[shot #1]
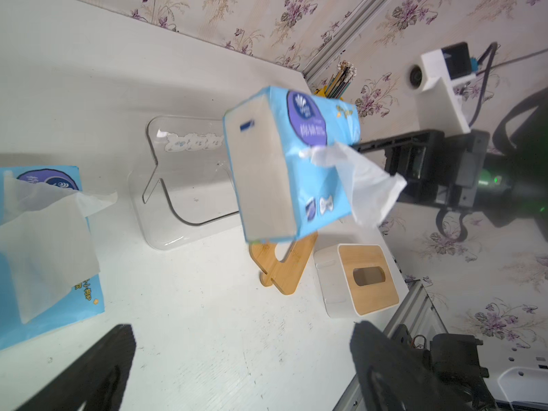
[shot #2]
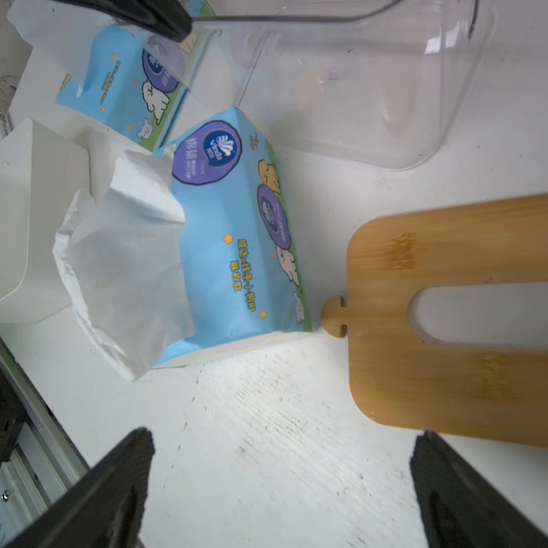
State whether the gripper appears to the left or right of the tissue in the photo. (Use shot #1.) Right.
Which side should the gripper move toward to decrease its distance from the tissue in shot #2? Left.
